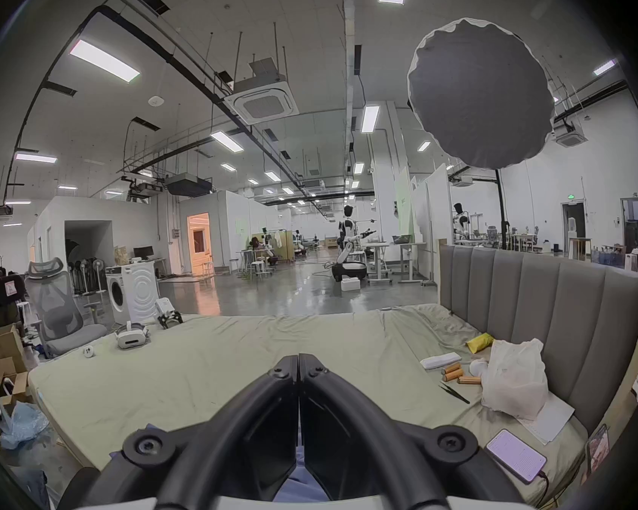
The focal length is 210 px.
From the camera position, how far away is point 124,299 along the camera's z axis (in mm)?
1951

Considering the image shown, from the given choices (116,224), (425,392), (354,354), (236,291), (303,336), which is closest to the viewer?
(425,392)

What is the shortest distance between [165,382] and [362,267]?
3955 millimetres

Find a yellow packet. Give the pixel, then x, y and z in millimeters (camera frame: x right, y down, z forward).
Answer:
(480, 342), at (603, 309, 606)

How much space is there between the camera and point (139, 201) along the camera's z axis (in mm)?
6111

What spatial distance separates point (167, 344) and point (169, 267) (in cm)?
725.2

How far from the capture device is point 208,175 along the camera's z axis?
725.6 centimetres

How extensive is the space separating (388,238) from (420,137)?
4.331m

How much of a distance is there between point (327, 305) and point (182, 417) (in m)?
2.617

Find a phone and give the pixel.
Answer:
(516, 459)

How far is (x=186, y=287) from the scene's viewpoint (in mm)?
5014

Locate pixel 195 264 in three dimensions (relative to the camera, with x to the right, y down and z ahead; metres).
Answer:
(-4.429, 0.327, 6.898)

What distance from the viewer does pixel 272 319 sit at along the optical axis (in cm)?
116.8

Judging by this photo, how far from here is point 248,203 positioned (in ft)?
24.914

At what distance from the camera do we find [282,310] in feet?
9.541

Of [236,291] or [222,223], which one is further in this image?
[222,223]

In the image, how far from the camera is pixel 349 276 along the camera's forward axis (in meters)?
4.156

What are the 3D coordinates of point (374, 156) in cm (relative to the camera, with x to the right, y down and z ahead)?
(174.6, -302.8, 604.5)

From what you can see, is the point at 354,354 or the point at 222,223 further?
the point at 222,223

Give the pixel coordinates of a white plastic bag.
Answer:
[514,373]

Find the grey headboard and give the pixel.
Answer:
(552, 310)
